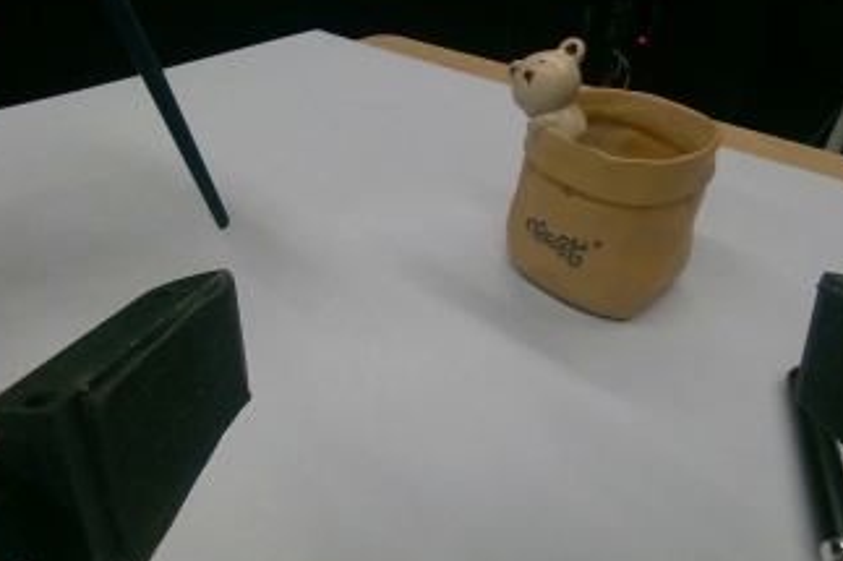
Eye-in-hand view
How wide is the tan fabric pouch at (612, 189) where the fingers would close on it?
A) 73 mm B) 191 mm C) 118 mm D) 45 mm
A)
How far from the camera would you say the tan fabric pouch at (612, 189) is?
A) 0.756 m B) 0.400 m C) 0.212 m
C)
